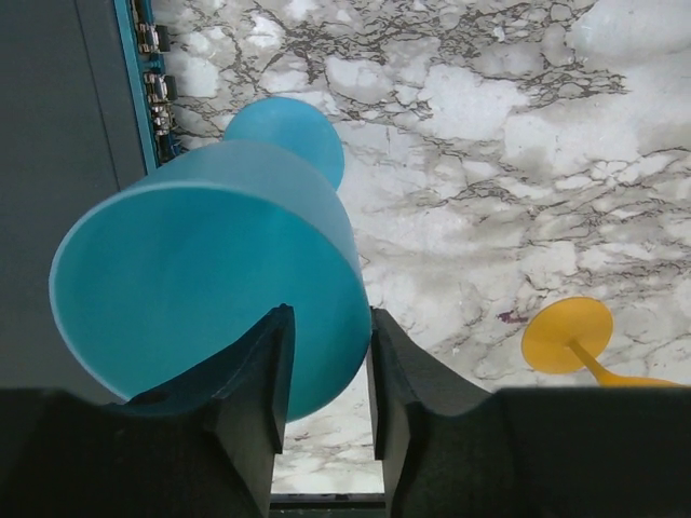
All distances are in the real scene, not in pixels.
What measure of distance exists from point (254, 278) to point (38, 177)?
0.133m

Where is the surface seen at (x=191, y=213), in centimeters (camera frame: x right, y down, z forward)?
(-6.1, -2.0, 16.3)

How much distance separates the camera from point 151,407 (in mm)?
65

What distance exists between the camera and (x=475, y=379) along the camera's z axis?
13.97 inches

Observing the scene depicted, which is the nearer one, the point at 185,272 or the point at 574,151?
the point at 185,272

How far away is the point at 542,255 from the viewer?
306 millimetres

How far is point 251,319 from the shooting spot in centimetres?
16.9

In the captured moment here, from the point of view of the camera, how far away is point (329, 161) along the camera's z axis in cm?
25.9

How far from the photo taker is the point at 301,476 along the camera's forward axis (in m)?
0.392

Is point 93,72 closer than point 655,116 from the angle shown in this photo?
Yes

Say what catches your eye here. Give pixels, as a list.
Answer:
- blue wine glass (215, 270)

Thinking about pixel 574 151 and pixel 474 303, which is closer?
pixel 574 151

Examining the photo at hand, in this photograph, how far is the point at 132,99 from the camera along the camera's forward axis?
202 mm

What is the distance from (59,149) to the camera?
20.9 cm

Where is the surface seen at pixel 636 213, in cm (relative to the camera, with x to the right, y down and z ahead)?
(20.4, -3.6, 29.7)

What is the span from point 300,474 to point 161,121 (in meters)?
0.324

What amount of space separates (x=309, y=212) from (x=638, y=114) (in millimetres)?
260

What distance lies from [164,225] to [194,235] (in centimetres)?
1.7
